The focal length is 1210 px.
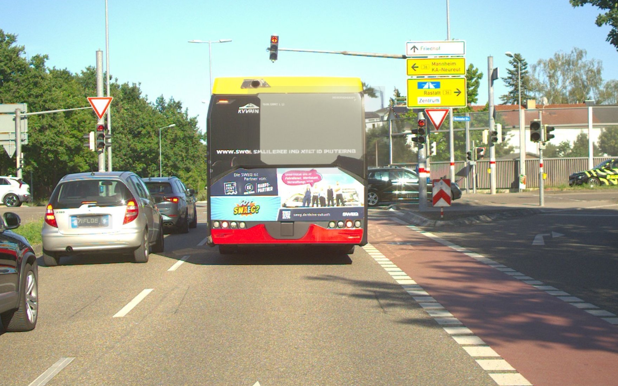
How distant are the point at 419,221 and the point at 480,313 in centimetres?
2140

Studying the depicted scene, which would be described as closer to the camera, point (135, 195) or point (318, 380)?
point (318, 380)

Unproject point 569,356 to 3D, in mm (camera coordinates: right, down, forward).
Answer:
(2197, 1375, 10200)

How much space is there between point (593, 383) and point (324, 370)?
2.04 metres

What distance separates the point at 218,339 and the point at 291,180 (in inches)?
308

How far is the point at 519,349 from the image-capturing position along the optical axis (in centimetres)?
1066

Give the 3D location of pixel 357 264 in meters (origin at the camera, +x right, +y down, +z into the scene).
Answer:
(0.79, 1.18, 19.92)

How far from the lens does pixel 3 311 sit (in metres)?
10.7

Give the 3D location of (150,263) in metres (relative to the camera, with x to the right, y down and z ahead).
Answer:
(-2.70, 1.19, 20.65)

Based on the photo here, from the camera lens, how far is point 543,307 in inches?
549

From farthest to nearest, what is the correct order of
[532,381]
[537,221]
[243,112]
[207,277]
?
[537,221] > [243,112] > [207,277] > [532,381]

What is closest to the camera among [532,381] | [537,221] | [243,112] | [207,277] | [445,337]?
[532,381]

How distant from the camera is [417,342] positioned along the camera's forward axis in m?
11.1

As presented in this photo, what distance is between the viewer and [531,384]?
8876mm

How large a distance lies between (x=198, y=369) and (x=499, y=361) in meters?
2.49

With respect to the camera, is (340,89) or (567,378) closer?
(567,378)

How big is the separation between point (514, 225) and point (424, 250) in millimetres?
9820

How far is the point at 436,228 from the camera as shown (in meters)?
31.5

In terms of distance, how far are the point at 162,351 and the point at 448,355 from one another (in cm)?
246

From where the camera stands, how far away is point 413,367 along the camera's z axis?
9.71 metres

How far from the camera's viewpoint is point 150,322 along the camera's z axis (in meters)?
12.5

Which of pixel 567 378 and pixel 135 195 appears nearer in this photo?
pixel 567 378

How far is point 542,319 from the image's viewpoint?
12.7 meters
